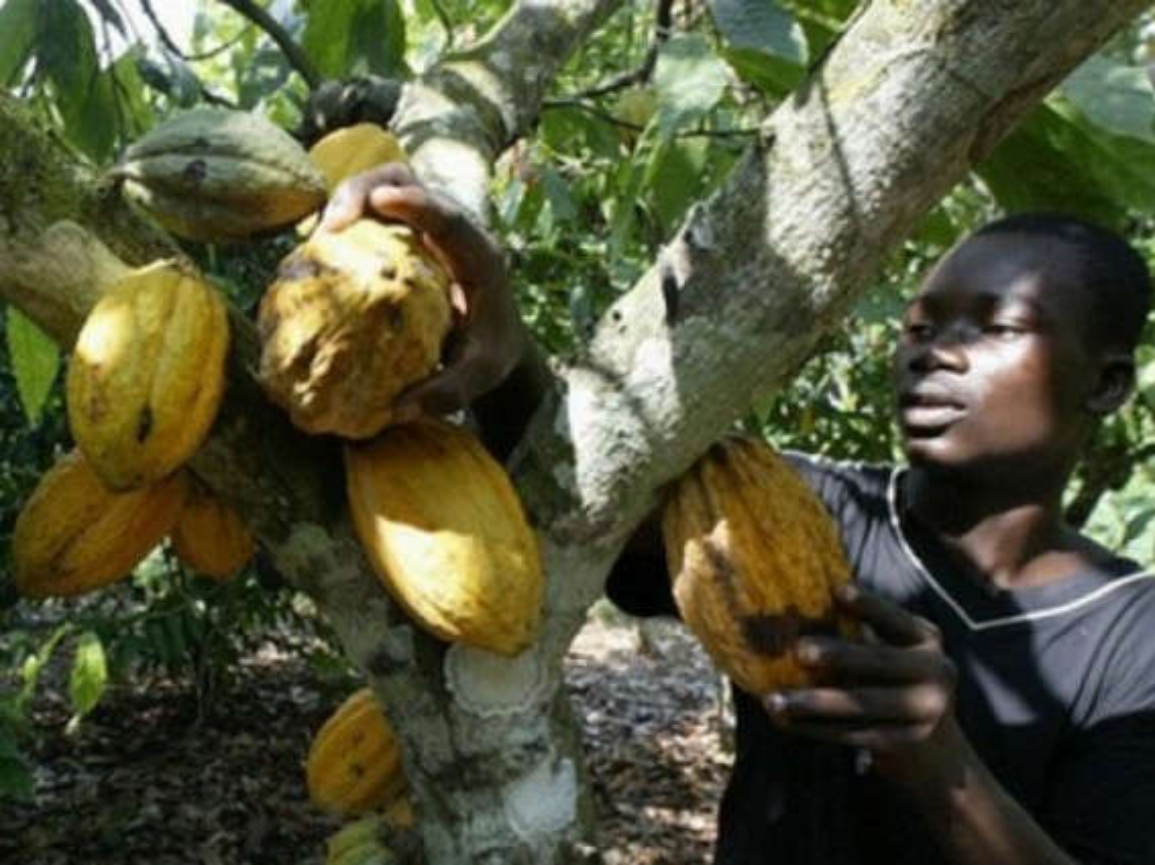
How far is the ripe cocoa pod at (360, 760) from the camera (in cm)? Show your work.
Edge pixels: (355, 692), (354, 815)
True size ≈ 10.3 cm
Size in pixels = √((355 − 354)² + (815 − 692)²) = 123 px
Focal length ≈ 1330 px
Depth = focal length × true size / size in pixels = 1330 × 10.3 / 123 = 111.4 cm
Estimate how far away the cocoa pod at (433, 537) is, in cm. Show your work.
Edge pixels: (403, 423), (506, 654)
True size ≈ 16.6 cm
Size in pixels = √((506 − 403)² + (654 − 423)²) = 253 px
Depth = focal length × true size / size in pixels = 1330 × 16.6 / 253 = 87.3 cm
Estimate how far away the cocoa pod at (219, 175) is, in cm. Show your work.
Edge pixels: (110, 175), (321, 175)
True size ≈ 14.5 cm
Size in pixels = 321 − 110 = 211 px
Depth = focal length × true size / size in pixels = 1330 × 14.5 / 211 = 91.4 cm
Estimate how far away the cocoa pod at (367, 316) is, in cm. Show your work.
Edge pixels: (359, 220), (357, 440)
True size ≈ 13.8 cm
Size in pixels = √((359 − 357)² + (440 − 220)²) = 220 px
Depth = focal length × true size / size in pixels = 1330 × 13.8 / 220 = 83.4 cm
